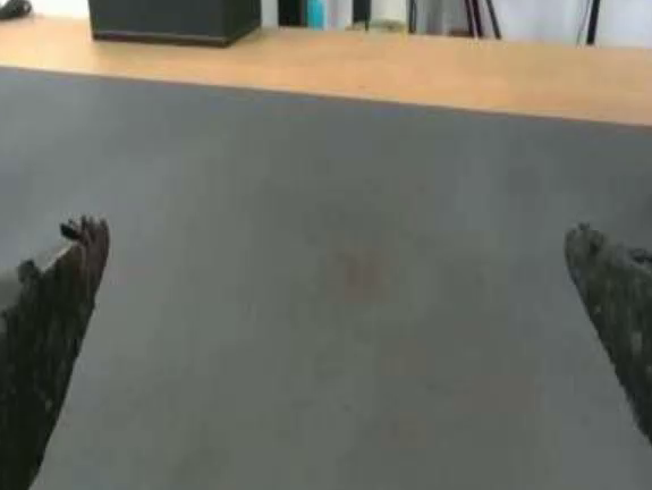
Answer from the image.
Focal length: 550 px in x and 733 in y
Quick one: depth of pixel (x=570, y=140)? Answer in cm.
Around 44.0 centimetres
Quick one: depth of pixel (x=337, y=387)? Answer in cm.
Around 24.1 centimetres
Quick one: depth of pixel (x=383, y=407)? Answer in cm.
Around 23.3 centimetres
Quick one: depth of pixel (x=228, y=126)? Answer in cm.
Around 47.4 centimetres
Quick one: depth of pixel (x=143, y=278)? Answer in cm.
Around 30.4 centimetres
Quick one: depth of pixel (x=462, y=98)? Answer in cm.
Around 52.6 centimetres
